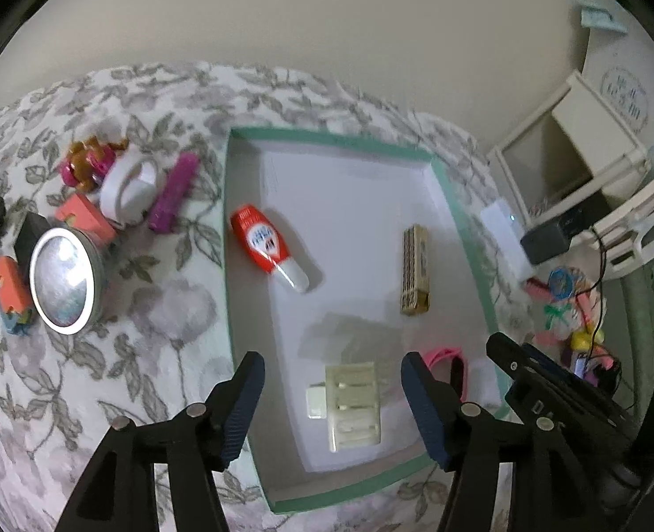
Need the farther of the floral cloth at x=164, y=319 and the spot at x=521, y=138 from the camera. Answer: the spot at x=521, y=138
distance from camera to the spot at x=112, y=193? Answer: around 0.144 m
How far is the spot at x=476, y=116 from where the picture was taken? Answer: around 0.406 m
